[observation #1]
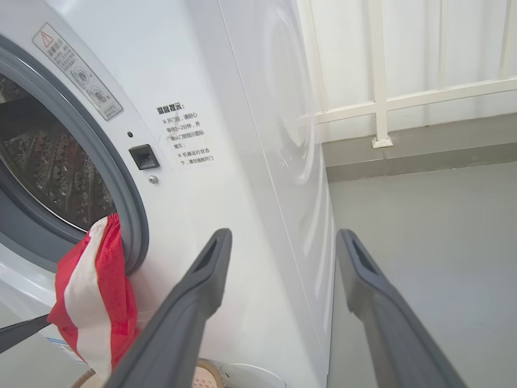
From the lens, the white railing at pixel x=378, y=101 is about 0.910 m away.
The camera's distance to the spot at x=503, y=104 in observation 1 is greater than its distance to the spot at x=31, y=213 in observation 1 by 0.428 m.
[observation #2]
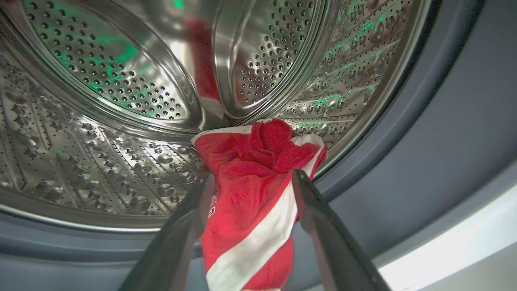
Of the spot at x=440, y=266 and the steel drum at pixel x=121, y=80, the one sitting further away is the steel drum at pixel x=121, y=80.
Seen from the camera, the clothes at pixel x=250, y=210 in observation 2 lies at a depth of 0.171 m.
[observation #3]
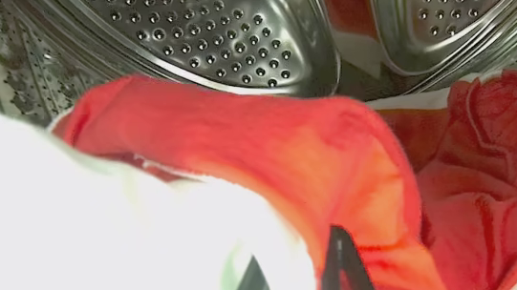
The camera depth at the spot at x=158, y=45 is 0.448 m.
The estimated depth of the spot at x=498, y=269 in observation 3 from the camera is 0.185 m.
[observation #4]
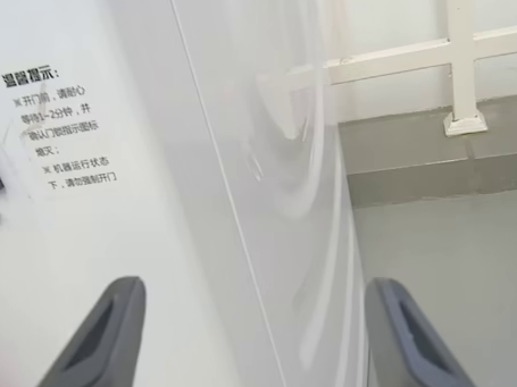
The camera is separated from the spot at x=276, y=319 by 0.315 m.
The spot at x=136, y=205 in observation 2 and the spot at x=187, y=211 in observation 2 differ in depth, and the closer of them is the spot at x=187, y=211 in observation 2.
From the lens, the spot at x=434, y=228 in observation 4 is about 0.945 m away.
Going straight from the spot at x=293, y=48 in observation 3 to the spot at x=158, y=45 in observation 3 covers 0.125 m.
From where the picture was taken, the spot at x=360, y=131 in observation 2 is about 0.162 m away.
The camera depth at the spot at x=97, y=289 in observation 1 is 0.315 m.
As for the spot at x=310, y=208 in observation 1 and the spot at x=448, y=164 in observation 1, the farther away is the spot at x=448, y=164 in observation 1.
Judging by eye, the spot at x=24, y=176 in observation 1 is 0.469 m from the camera.
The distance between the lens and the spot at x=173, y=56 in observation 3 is 0.456 m.
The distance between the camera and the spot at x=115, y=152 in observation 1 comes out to 0.259 m.
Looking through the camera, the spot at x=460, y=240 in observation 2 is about 0.144 m away.
